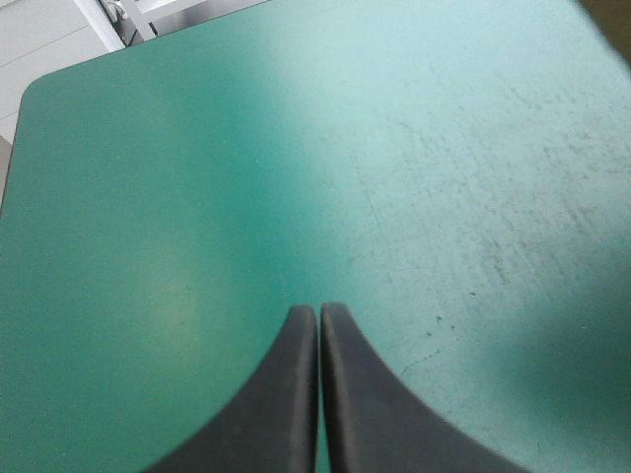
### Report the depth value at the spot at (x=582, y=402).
11.7 in, roughly.

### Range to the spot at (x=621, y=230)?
Close to 13.7 in.

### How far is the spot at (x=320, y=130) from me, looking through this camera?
It's roughly 18.2 in from the lens.

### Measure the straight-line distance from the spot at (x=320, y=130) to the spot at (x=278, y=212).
It comes to 3.7 in.

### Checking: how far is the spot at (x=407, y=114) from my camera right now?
It's about 17.7 in away.

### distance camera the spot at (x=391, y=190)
It's roughly 16.1 in from the lens.

